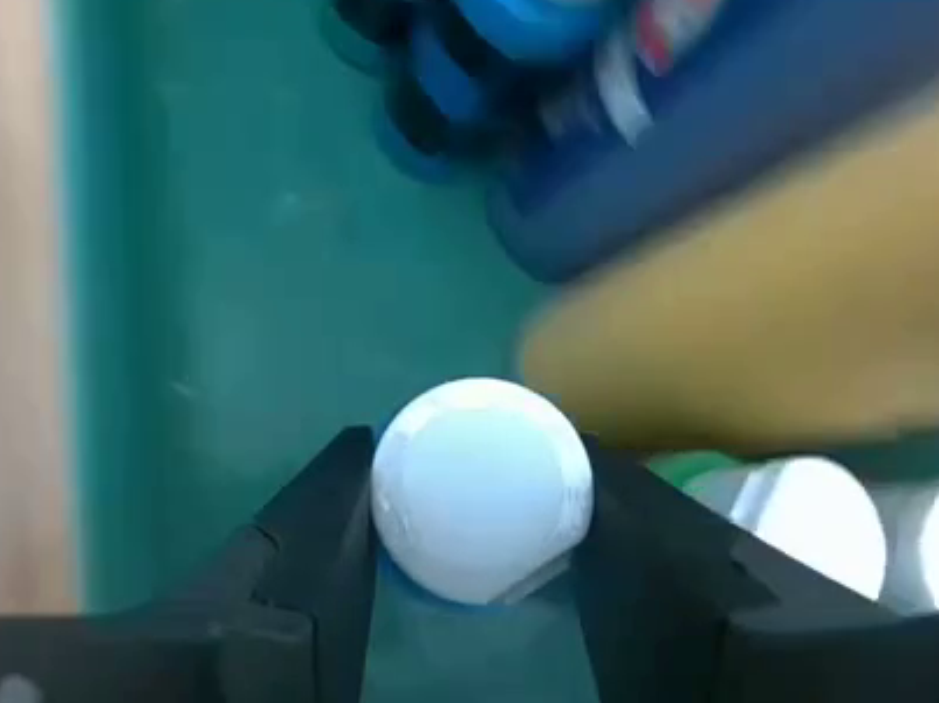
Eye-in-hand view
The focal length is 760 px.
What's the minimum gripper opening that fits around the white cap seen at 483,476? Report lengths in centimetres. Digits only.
2.6
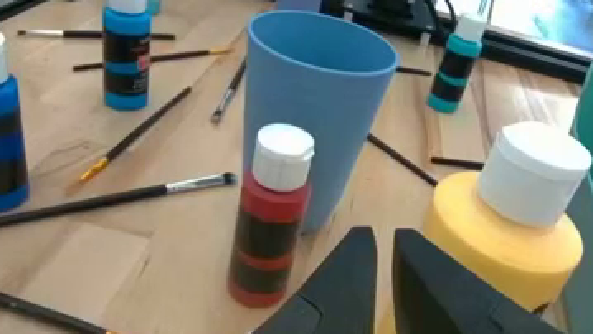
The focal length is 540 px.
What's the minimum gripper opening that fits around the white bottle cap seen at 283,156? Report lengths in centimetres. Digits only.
2.6
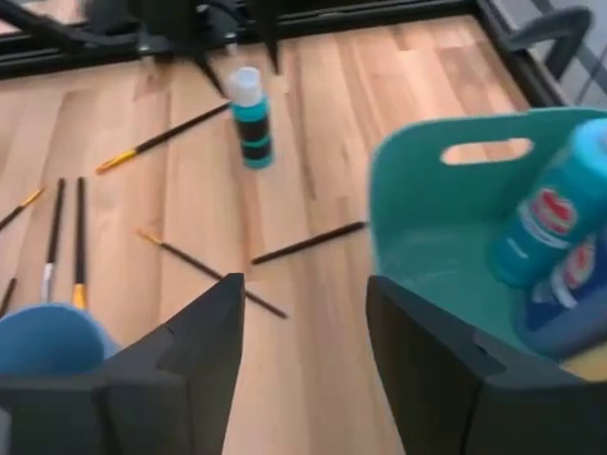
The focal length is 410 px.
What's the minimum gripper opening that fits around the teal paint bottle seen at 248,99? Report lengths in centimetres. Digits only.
2.8
